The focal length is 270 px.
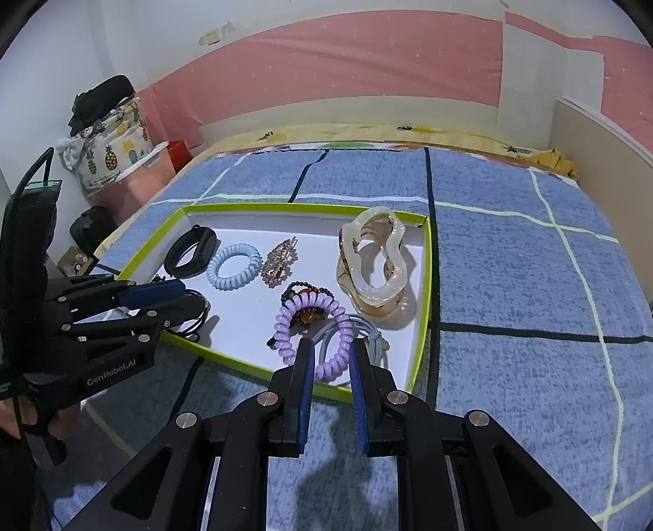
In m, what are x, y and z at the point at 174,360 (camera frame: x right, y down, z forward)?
(-0.119, 0.072, 0.173)

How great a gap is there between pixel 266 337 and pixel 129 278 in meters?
0.173

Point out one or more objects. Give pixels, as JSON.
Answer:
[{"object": "purple coil tie", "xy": [314, 332]}]

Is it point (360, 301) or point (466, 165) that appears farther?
point (466, 165)

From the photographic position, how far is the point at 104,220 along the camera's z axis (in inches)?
41.88

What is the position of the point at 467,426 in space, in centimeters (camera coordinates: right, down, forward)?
(4.0, 4.5, 5.7)

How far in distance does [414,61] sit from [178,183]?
3.666 feet

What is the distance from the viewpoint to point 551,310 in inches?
6.22

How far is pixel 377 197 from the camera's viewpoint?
289 millimetres

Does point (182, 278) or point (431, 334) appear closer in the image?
point (431, 334)

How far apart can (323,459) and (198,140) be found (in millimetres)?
1905

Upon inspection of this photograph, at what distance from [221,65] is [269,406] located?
5.496 feet

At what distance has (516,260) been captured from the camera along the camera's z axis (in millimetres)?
200

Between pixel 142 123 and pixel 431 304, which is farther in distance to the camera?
pixel 142 123

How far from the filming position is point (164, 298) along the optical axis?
181 mm

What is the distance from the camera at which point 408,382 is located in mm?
123

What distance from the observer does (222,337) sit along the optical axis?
0.185 m

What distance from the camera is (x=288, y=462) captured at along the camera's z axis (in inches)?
4.69
